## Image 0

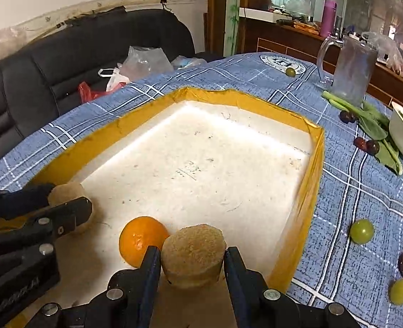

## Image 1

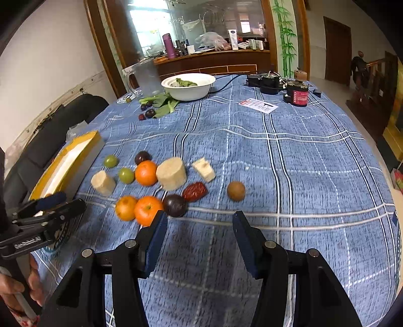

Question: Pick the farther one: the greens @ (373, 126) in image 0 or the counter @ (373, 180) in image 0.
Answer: greens

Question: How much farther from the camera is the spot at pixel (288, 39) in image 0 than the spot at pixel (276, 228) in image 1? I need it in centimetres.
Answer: 81.5

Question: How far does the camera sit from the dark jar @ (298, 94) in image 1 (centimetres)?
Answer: 27.5

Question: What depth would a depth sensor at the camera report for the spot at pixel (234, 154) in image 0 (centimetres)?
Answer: 23.4

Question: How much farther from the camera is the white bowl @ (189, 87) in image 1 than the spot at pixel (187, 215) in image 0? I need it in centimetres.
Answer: 15.7

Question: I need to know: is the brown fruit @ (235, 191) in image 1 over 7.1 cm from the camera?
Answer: Yes

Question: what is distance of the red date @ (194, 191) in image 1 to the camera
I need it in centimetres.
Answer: 17.5

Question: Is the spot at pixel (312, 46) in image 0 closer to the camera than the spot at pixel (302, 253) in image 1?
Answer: No

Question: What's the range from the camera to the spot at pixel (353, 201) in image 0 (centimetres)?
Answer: 19.5

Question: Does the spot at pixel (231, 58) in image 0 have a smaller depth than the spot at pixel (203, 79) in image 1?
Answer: No

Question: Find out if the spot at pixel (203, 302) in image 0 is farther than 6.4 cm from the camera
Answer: Yes

